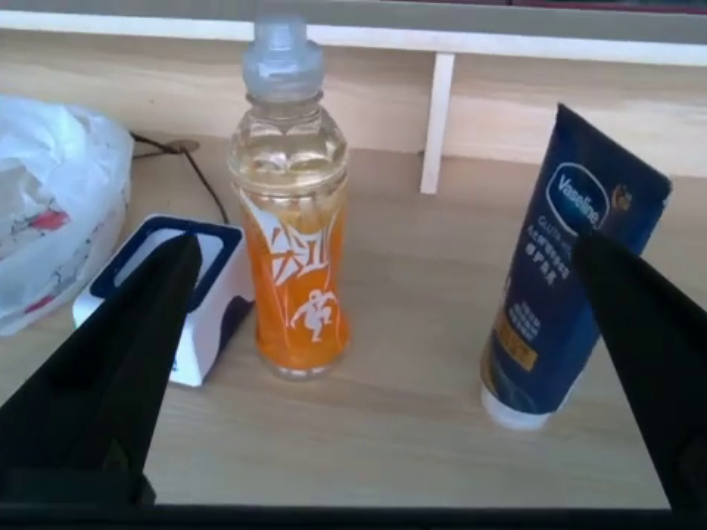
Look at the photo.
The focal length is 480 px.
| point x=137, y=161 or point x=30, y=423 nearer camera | Point x=30, y=423. |
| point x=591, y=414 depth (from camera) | 33.8 cm. |
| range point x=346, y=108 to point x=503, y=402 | 43.8 cm. |
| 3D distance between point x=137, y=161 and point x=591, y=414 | 58.8 cm. |
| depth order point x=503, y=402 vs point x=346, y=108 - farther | Point x=346, y=108. |
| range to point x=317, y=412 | 33.4 cm. |
